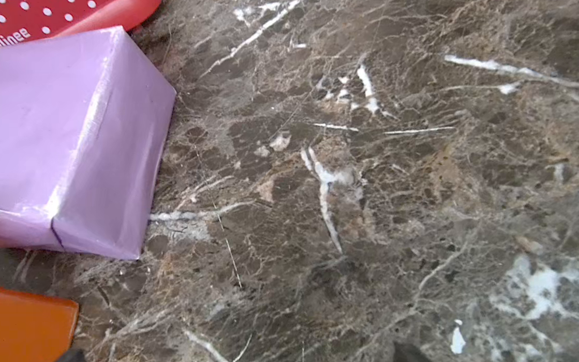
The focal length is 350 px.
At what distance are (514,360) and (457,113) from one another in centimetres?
13.0

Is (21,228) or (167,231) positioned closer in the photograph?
(21,228)

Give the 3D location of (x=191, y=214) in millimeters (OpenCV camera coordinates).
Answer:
(-71, 22, 241)

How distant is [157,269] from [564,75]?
280 mm

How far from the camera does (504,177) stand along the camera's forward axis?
0.22 metres

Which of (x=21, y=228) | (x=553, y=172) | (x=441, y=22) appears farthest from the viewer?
(x=441, y=22)

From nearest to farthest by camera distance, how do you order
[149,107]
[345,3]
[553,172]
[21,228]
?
[21,228], [553,172], [149,107], [345,3]

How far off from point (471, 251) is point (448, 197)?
30 millimetres

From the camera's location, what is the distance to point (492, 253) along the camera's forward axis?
0.670ft

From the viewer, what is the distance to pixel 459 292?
20.0 centimetres

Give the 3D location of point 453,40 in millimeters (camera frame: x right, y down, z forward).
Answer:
(111, -92, 258)

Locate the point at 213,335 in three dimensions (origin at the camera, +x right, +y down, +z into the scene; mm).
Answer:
(-47, 87, 209)

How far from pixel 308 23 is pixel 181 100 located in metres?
0.12

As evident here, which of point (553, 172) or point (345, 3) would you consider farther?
point (345, 3)

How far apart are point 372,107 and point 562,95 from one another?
105mm

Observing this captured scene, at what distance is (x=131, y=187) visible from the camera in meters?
0.22

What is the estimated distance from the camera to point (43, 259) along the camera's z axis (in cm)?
24.9

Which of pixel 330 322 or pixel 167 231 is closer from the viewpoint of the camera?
pixel 330 322

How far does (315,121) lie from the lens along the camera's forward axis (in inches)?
9.94

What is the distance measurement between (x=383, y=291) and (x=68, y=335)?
20.1cm

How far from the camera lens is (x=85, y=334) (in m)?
0.22

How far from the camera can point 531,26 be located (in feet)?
0.83

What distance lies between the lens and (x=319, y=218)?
226 mm
